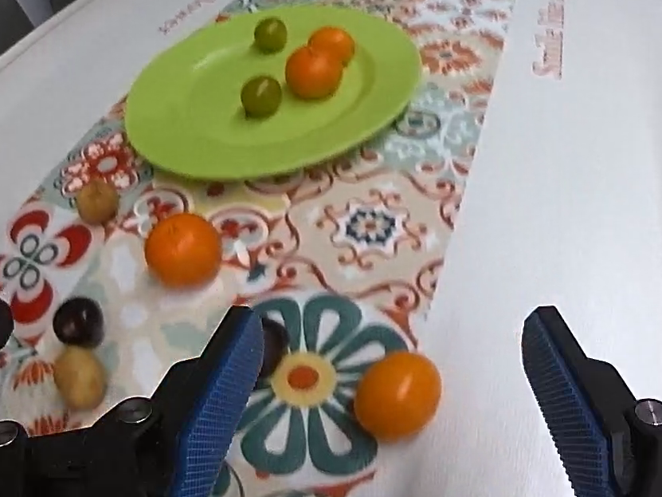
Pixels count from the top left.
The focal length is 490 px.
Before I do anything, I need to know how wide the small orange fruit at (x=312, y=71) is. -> About 3.9 centimetres.
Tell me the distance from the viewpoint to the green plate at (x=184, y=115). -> About 33.1 centimetres.
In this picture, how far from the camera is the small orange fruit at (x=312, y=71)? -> About 32.0 centimetres.
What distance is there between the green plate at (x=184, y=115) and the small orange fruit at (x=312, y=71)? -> About 10.1 centimetres.
